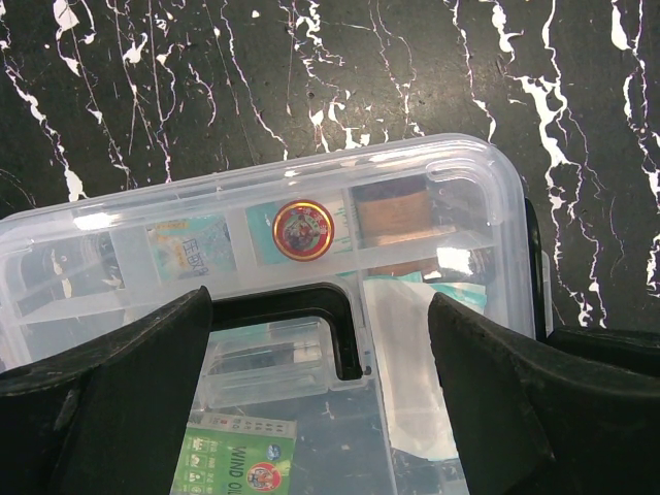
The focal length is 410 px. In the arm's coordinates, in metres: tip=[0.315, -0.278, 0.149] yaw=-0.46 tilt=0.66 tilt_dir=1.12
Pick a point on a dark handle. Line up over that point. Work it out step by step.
Dark handle: pixel (324, 301)
Where the gripper would land: (317, 300)
Offset right in the image: about 0.002 m
Offset up in the image: about 0.000 m
Image right, in the arm's axes = (cos(yaw), sin(yaw)) = (cos(-0.46), sin(-0.46)) = (0.896, -0.444)
Image up, in the arm's axes = (-sin(yaw), cos(yaw)) = (0.444, 0.896)
Move = offset right * image right + offset up * image up = 0.002 * (0.896, -0.444) + 0.000 * (0.444, 0.896) = (0.002, -0.001) m
Goal = tip + move = (0.315, -0.278) + (0.002, -0.001) = (0.317, -0.279) m
Length of the move = sqrt(0.002^2 + (-0.001)^2) = 0.002 m
Lined up to begin with (within 0.02 m)? 0.002 < 0.02, so yes
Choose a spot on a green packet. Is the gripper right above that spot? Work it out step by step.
Green packet: pixel (232, 454)
Where the gripper would land: (317, 300)
Offset right in the image: about -0.037 m
Offset up in the image: about -0.073 m
Image right, in the arm's axes = (cos(yaw), sin(yaw)) = (cos(-0.46), sin(-0.46)) = (0.896, -0.444)
Image up, in the arm's axes = (-sin(yaw), cos(yaw)) = (0.444, 0.896)
Move = offset right * image right + offset up * image up = -0.037 * (0.896, -0.444) + (-0.073) * (0.444, 0.896) = (-0.066, -0.049) m
Goal = tip + move = (0.315, -0.278) + (-0.066, -0.049) = (0.249, -0.327) m
Length of the move = sqrt((-0.066)^2 + (-0.049)^2) = 0.082 m
Lined up (within 0.02 m)? 0.082 >= 0.02, so no
